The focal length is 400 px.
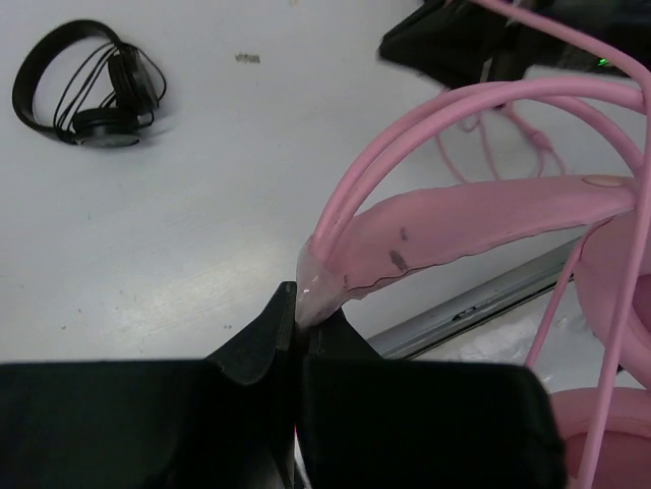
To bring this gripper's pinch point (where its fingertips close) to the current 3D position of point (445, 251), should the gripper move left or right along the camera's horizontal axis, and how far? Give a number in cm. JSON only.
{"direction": "right", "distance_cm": 4.0}

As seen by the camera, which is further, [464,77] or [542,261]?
[542,261]

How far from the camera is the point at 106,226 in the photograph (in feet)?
1.565

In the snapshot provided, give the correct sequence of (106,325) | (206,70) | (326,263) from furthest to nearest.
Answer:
(206,70) → (106,325) → (326,263)

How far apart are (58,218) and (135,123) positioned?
0.148 metres

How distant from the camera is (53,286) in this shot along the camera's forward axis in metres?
0.466

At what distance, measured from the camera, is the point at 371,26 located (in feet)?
1.725

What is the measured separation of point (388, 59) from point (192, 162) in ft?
0.962

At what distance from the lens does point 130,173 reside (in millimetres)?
485

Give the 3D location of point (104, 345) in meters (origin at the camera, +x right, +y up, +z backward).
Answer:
(-0.259, -0.114, -0.464)

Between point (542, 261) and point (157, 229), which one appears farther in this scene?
point (542, 261)

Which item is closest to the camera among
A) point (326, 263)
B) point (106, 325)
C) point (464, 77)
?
point (326, 263)

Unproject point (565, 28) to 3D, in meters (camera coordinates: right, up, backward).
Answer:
(0.128, 0.117, -0.210)

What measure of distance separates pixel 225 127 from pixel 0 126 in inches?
10.58

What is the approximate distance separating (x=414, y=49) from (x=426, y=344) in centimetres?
34.2

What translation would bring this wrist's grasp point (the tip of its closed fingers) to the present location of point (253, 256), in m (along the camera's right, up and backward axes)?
(-0.081, 0.007, -0.337)

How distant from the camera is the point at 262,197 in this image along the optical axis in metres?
0.494

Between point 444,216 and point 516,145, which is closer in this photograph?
point 444,216

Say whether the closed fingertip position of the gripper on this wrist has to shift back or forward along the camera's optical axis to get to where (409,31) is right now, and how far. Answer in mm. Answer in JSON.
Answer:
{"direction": "forward", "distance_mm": 115}

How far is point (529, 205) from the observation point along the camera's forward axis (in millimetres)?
121

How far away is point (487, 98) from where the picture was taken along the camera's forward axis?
0.112 meters

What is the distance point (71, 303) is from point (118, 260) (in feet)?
0.237

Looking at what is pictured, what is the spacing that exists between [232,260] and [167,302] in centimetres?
9.1

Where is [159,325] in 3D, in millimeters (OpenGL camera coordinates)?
(-197, -91, -471)

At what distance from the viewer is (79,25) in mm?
472

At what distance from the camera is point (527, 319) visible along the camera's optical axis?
495 millimetres

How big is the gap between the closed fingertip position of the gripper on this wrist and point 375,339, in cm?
35.8
